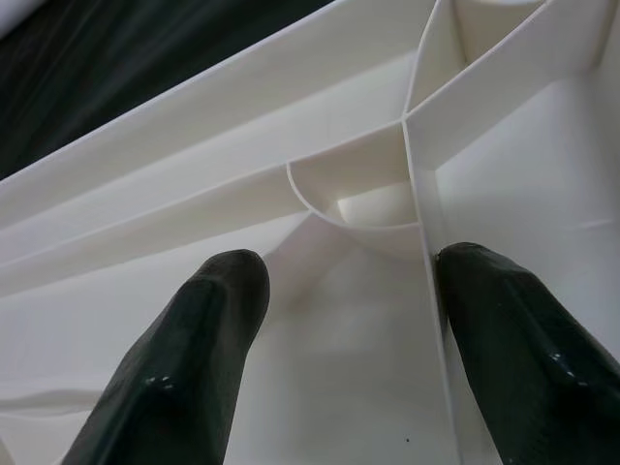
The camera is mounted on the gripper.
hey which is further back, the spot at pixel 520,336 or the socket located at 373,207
The socket located at 373,207, by depth.
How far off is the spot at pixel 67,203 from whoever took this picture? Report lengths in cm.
That's 21.0 cm.
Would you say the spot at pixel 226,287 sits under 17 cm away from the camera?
yep
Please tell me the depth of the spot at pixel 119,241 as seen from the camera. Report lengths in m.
About 0.177 m from the camera.
